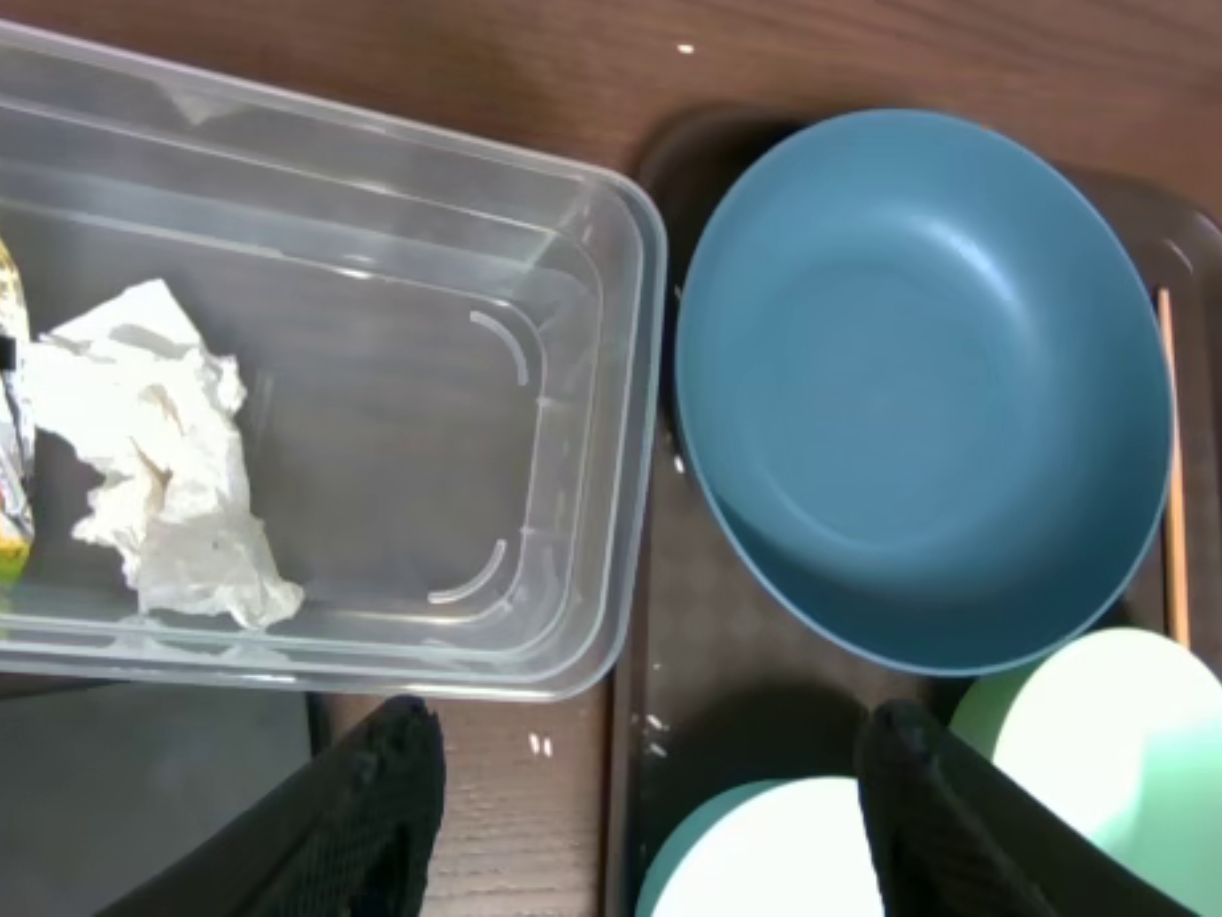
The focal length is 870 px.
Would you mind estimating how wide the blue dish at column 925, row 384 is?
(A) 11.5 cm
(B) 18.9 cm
B
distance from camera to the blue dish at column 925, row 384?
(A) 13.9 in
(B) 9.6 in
A
